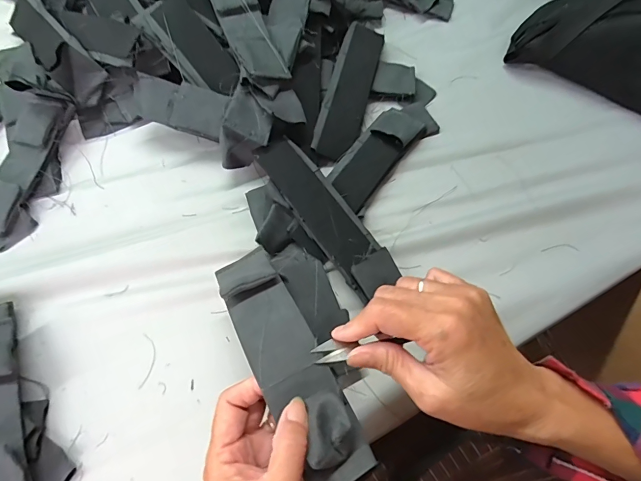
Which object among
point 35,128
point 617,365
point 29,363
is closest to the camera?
point 29,363

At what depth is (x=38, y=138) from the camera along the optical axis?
403 mm

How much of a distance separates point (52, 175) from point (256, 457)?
0.36 metres

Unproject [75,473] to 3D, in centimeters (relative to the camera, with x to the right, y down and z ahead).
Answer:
(-19.4, 18.4, 30.9)

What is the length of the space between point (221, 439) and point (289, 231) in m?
0.19

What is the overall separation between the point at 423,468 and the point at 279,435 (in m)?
0.21

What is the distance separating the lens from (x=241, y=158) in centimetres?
39.8

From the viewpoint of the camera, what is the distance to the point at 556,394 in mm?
240

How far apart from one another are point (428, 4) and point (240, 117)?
31.6cm

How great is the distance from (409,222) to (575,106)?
239 millimetres

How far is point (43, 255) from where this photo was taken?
1.258 ft

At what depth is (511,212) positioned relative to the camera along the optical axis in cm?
39.6

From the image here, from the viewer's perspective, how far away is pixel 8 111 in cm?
43.4

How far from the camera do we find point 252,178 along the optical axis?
424mm

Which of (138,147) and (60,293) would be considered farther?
(138,147)

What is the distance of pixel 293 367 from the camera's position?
0.26 meters

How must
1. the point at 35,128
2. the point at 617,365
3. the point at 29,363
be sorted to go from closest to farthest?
the point at 29,363
the point at 35,128
the point at 617,365

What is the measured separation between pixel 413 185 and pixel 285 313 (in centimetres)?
21.7

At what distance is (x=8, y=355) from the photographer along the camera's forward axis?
0.32m

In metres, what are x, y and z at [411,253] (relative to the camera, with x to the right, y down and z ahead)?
(0.089, 0.013, 0.384)

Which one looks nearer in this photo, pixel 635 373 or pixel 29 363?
pixel 29 363

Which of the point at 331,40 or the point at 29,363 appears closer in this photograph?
the point at 29,363

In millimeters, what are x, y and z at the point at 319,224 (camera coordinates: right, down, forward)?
(-1, -15, 364)
